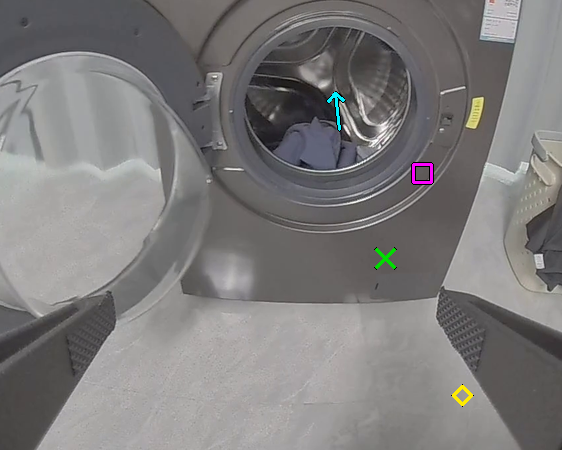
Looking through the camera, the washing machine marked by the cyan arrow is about 0.787 meters away.
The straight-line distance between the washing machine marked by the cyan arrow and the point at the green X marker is 0.402 meters.
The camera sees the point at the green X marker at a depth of 0.719 meters.
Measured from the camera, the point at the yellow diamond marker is 0.642 meters away.
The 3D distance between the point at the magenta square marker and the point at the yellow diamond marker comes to 0.454 meters.
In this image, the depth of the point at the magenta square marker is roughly 0.590 meters.
